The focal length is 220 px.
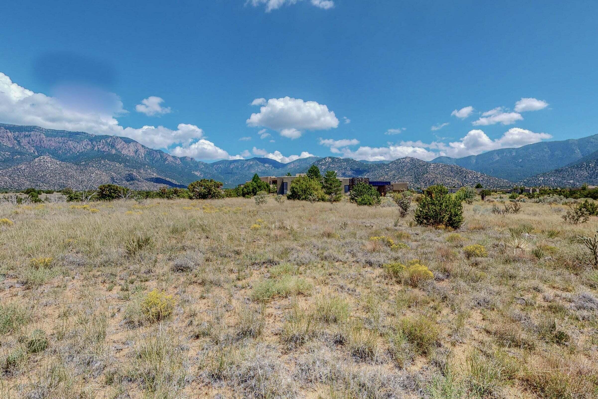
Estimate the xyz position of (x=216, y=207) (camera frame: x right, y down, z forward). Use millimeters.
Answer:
(-6075, 578, 16016)

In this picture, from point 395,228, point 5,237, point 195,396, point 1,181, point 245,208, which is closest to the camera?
point 195,396

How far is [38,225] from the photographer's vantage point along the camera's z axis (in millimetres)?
7742

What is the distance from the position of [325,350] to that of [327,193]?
29.8 m

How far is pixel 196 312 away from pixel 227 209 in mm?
11275

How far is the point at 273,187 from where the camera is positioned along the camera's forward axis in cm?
5100

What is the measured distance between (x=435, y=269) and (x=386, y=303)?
249 cm

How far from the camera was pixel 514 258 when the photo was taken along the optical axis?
21.1 feet

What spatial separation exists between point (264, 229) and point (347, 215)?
633cm

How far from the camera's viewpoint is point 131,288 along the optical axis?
14.6 ft

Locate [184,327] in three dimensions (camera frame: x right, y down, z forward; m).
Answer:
(-1.78, 1.99, 3.38)

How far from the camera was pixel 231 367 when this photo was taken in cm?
259

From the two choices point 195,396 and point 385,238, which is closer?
point 195,396

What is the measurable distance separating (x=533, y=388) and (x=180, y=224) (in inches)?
394

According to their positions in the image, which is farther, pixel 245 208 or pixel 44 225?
pixel 245 208

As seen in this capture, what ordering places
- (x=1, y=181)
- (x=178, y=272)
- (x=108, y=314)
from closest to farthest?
(x=108, y=314) < (x=178, y=272) < (x=1, y=181)

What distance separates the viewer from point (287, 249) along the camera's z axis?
7242mm

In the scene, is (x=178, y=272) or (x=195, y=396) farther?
(x=178, y=272)

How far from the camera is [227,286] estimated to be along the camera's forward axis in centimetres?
472

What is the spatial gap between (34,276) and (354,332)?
254 inches

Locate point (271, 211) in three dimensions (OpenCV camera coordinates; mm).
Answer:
(-1844, 838, 14766)

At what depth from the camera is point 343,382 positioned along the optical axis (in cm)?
241

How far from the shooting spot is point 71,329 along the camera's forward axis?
315 centimetres
